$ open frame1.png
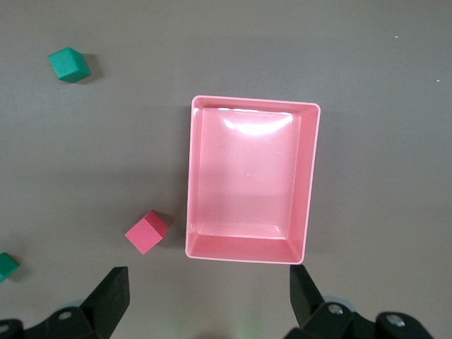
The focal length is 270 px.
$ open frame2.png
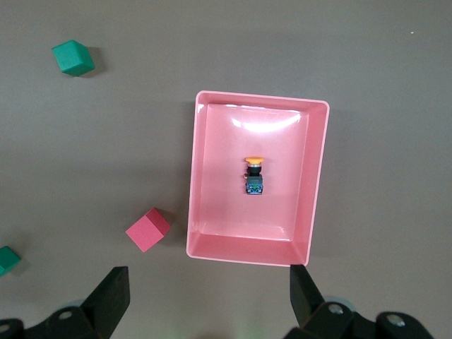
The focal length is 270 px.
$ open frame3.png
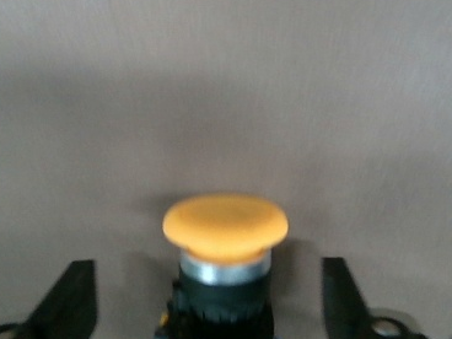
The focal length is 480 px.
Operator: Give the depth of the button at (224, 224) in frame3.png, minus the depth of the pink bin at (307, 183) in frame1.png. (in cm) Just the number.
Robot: -40.3
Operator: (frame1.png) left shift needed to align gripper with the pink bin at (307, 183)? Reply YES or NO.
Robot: NO.
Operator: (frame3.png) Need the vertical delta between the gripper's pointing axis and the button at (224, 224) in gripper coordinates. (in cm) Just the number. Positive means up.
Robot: 2.5
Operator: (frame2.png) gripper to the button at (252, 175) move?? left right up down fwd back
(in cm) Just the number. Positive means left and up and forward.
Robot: [-6.8, 0.2, 41.5]
